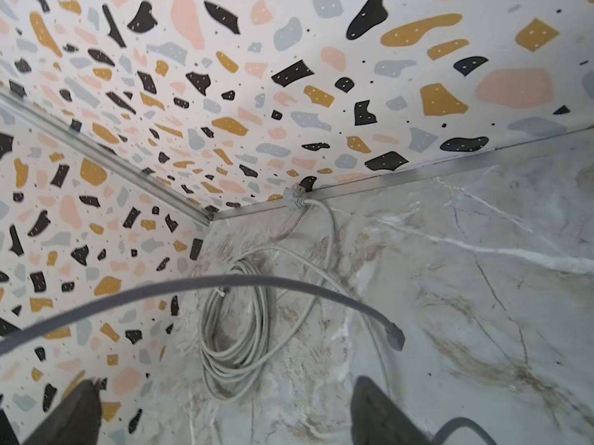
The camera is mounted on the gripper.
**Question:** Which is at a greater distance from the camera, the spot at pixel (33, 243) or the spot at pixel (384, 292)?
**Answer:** spot at pixel (33, 243)

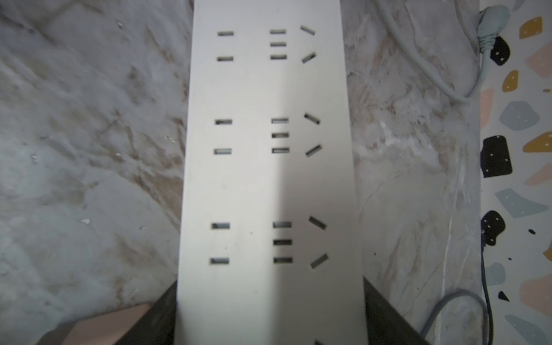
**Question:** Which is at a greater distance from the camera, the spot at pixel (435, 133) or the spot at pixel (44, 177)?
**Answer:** spot at pixel (435, 133)

